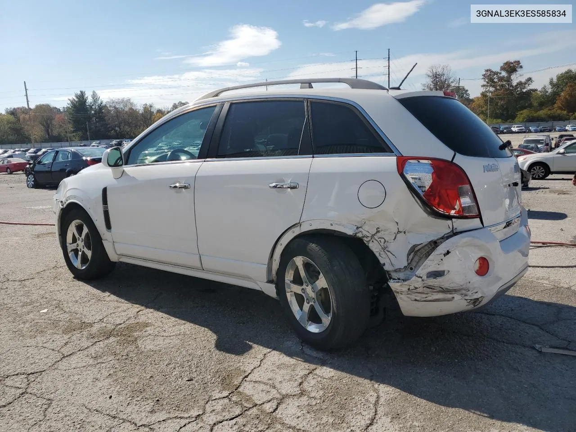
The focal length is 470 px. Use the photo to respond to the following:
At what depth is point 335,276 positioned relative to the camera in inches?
121

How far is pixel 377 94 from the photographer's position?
3.27 m

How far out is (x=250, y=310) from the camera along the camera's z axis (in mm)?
4203

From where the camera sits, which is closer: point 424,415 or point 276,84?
point 424,415

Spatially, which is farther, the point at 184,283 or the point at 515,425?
the point at 184,283

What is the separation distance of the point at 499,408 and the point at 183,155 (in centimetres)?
308

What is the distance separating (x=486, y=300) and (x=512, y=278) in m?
0.33

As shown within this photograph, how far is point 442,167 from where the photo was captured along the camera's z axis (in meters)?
2.87

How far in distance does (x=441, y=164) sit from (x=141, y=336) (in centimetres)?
259

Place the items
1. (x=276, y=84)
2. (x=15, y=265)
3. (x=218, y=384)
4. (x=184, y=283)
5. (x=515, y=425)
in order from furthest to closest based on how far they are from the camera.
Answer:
1. (x=15, y=265)
2. (x=184, y=283)
3. (x=276, y=84)
4. (x=218, y=384)
5. (x=515, y=425)

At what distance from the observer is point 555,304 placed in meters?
4.13

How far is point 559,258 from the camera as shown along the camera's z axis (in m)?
5.61

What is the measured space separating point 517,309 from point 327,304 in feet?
6.16

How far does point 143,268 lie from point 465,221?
13.2 ft

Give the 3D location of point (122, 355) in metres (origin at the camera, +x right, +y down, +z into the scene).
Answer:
(-1.20, 1.01, 3.40)

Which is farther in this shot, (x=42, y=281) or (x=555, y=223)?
(x=555, y=223)

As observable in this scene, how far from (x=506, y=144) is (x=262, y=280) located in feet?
7.00

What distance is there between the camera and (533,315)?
391cm

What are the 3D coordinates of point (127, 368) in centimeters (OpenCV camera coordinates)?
(-110, 104, 321)

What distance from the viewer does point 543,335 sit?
3.52 m

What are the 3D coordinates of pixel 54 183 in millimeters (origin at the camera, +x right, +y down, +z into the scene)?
(-9371, -1292, 18922)

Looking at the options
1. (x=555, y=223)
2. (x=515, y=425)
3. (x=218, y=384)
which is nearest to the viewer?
(x=515, y=425)

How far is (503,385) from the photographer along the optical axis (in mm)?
2830
